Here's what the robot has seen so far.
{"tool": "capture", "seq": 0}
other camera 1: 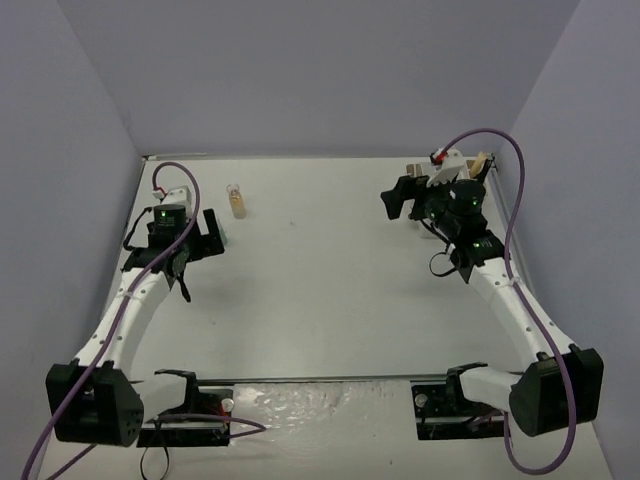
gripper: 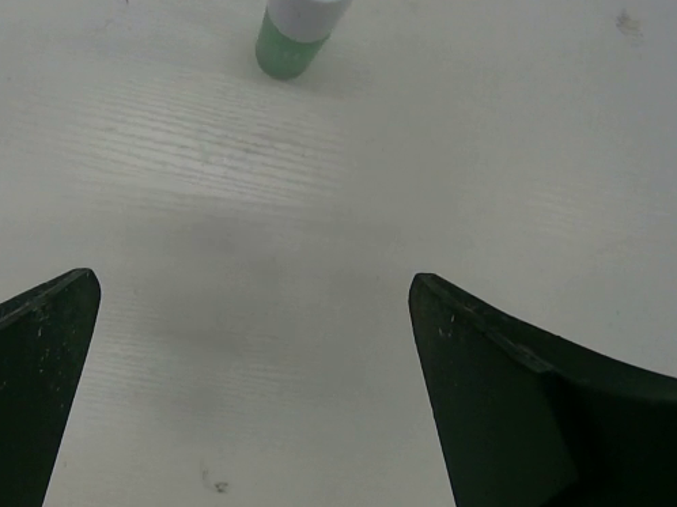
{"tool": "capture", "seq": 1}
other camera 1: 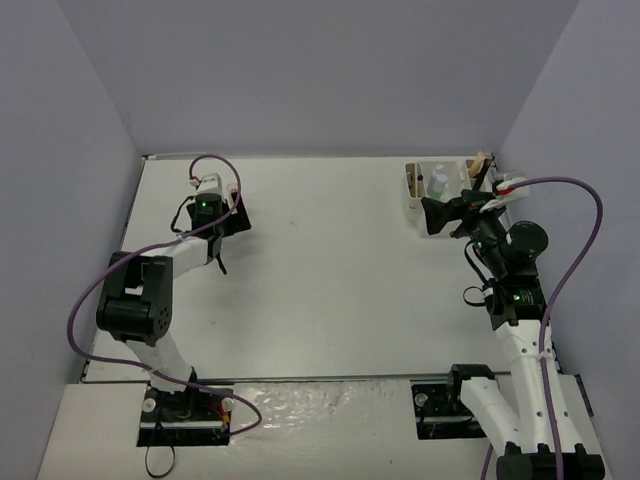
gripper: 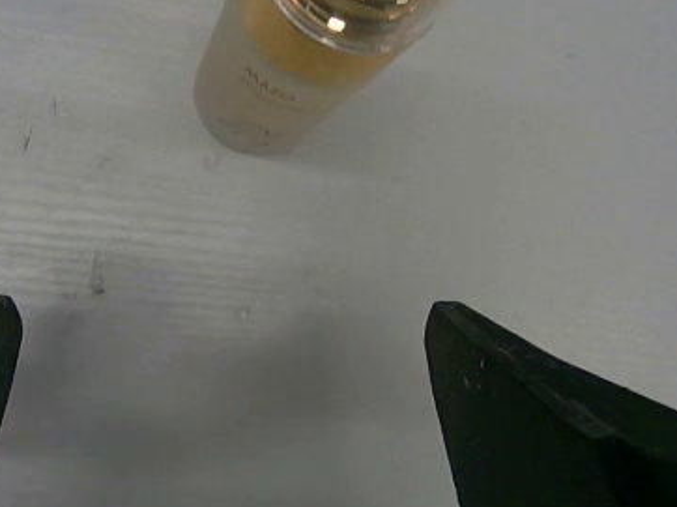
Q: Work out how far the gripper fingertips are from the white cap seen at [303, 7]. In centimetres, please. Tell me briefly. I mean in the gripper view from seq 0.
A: I'd put it at 10.1 cm.
